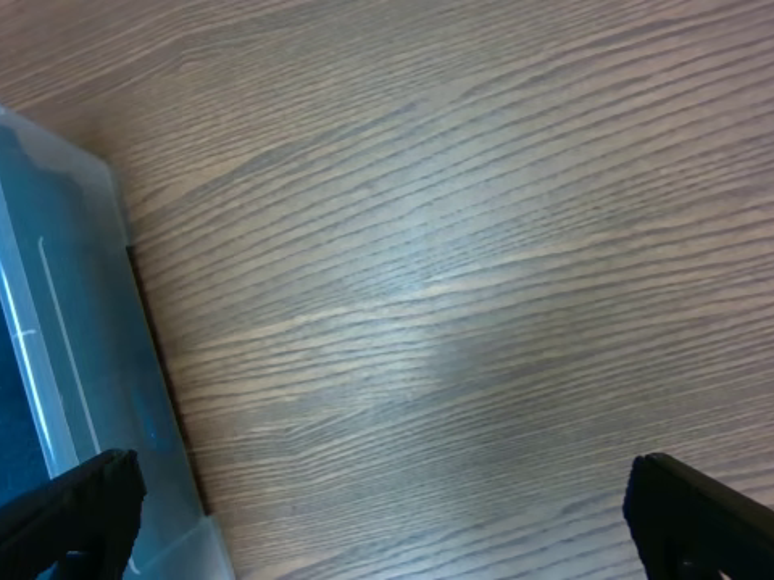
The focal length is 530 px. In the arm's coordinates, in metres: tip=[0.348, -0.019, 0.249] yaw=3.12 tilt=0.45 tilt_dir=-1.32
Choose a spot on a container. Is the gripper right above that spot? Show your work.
Container: pixel (45, 200)
Where the gripper would land: (434, 340)
Gap right in the image ≈ -0.218 m
Gap up in the image ≈ 0.083 m
Image right, in the arm's axes = (cos(yaw), sin(yaw)) = (cos(3.12), sin(3.12)) = (-1.000, 0.022)
Image up, in the arm's axes = (-sin(yaw), cos(yaw)) = (-0.022, -1.000)
Move = gap right × image right + gap up × image up = -0.218 × (-1.000, 0.022) + 0.083 × (-0.022, -1.000) = (0.216, -0.088) m
Goal = tip + move = (0.348, -0.019) + (0.216, -0.088) = (0.564, -0.107) m
Length of the move = √(0.216² + (-0.088)²) = 0.233 m
Lined up (within 0.02 m)? 0.233 ≥ 0.02, so no
